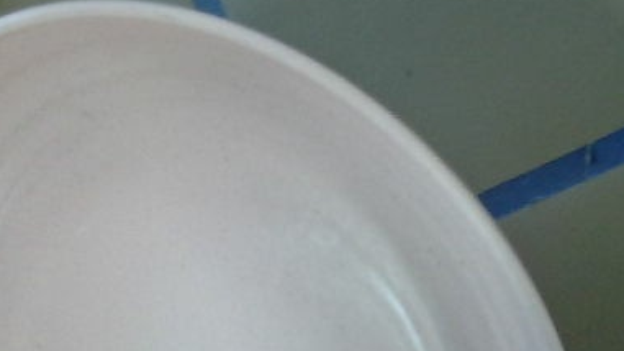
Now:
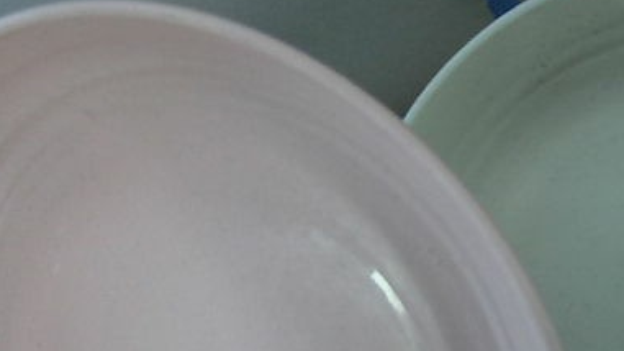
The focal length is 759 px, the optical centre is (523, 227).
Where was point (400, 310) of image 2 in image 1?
moved
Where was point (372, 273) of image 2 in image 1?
moved
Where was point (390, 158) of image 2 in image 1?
moved
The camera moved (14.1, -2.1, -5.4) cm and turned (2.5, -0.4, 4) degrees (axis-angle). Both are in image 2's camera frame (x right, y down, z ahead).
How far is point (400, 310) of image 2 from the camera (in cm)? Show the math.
In image 1: it moved, so can't triangulate
Estimated depth: about 16.6 cm
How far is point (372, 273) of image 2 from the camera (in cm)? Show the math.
In image 1: it moved, so can't triangulate
Estimated depth: about 16.5 cm
